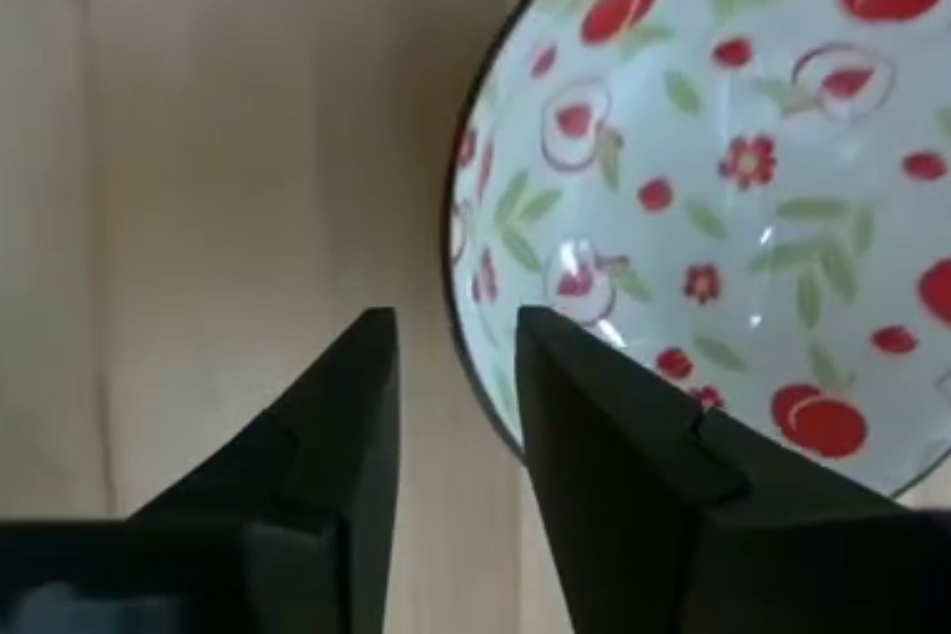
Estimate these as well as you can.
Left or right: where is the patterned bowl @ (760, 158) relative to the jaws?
Right
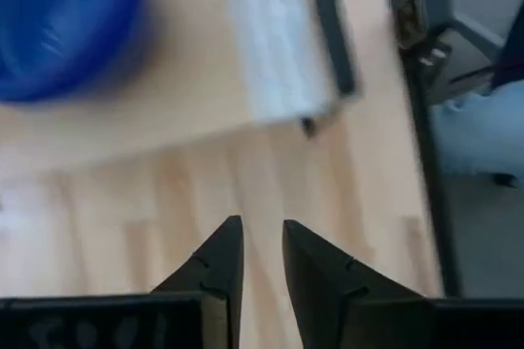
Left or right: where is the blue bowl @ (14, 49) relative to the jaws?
Left
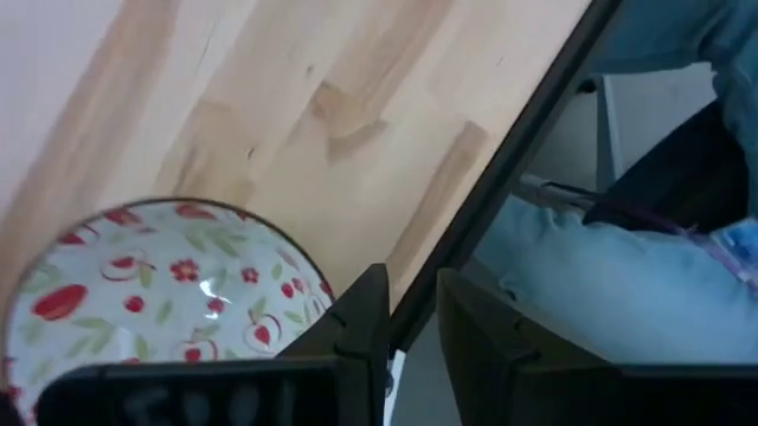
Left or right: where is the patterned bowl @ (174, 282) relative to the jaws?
Left
